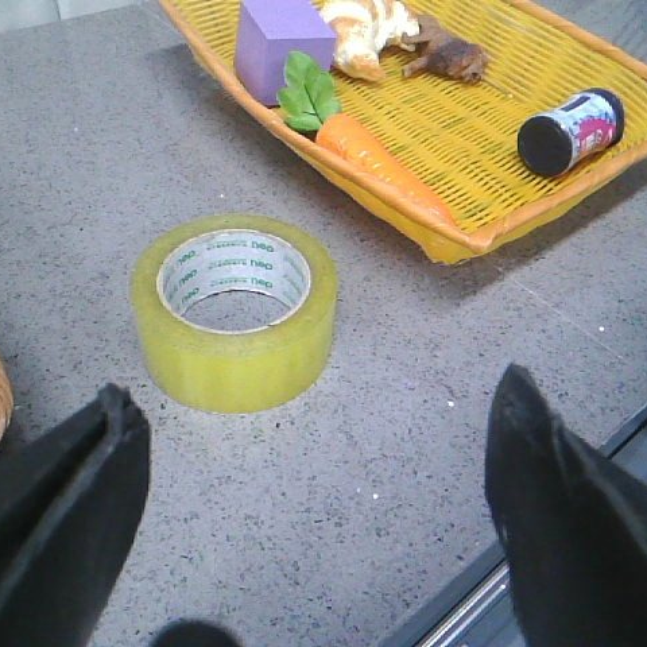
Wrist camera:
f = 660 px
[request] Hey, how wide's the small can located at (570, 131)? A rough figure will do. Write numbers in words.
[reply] Four centimetres
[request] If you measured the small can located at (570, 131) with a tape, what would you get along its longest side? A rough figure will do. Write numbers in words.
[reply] Nine centimetres
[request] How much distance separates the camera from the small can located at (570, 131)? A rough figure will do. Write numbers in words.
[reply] Forty-eight centimetres
